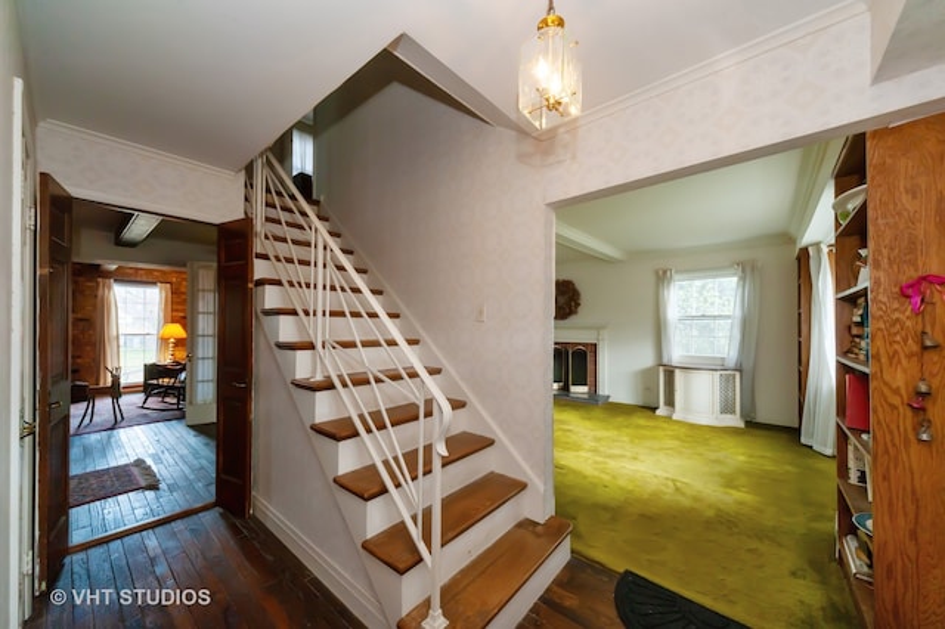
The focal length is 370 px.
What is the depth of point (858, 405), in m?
1.82
